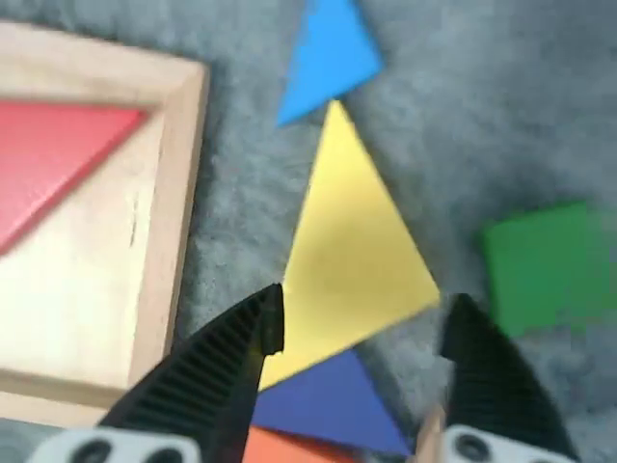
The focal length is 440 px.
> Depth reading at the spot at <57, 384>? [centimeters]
14.4
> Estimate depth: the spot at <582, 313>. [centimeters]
13.8
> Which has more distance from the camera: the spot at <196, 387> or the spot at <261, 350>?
spot at <261, 350>
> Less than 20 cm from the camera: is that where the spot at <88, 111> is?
yes
